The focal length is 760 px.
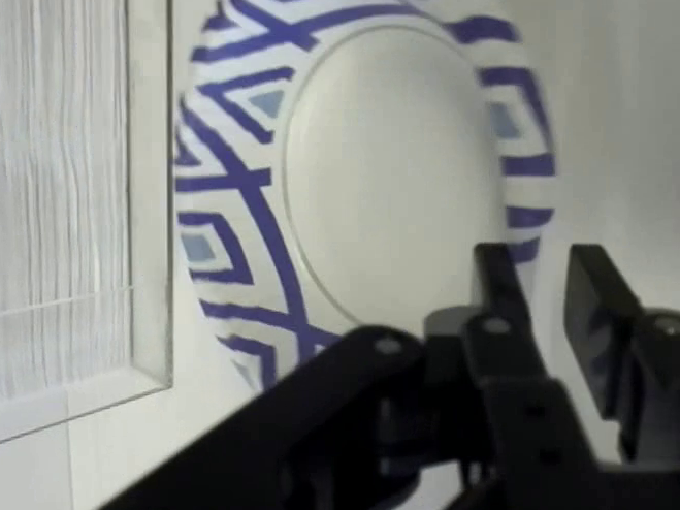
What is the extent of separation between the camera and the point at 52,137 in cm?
31.6

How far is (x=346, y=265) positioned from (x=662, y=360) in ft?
0.523

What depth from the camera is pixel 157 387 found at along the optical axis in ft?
1.246

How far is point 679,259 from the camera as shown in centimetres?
18.1

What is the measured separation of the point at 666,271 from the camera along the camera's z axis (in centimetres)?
18.4

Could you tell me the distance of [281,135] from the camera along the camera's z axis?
27.8cm

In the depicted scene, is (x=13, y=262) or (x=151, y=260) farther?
(x=151, y=260)

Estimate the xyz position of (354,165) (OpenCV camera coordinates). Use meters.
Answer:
(0.005, -0.031, 0.258)

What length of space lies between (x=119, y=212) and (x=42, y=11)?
90 millimetres

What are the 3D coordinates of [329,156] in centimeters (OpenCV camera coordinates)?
(-0.3, -3.5, 26.7)

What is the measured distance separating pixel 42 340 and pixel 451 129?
21.1 centimetres

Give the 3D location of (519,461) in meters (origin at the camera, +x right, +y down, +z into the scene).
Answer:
(0.021, 0.024, 0.087)

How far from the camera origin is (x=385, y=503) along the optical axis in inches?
4.86

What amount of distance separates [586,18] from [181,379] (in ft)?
0.857

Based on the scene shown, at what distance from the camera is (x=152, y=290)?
364 mm

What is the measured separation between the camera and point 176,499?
0.091 meters

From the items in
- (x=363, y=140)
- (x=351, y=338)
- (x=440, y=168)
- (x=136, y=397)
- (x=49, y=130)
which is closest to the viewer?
(x=351, y=338)

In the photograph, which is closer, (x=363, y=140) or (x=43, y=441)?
(x=363, y=140)

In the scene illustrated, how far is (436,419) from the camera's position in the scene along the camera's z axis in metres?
0.122

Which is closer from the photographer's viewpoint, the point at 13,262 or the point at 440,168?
the point at 440,168

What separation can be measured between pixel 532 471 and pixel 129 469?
0.385m

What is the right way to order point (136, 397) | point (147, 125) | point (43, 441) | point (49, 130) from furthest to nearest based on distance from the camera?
point (43, 441) → point (136, 397) → point (147, 125) → point (49, 130)

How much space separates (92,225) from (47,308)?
0.039 m
